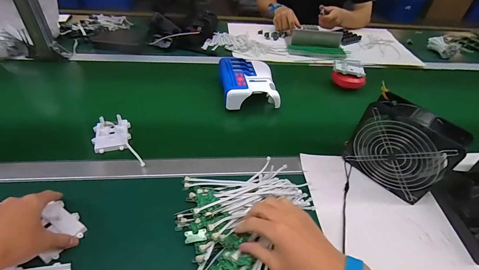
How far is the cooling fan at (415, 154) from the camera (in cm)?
47.6
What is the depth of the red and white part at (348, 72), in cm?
77.3
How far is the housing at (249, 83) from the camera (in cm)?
70.0
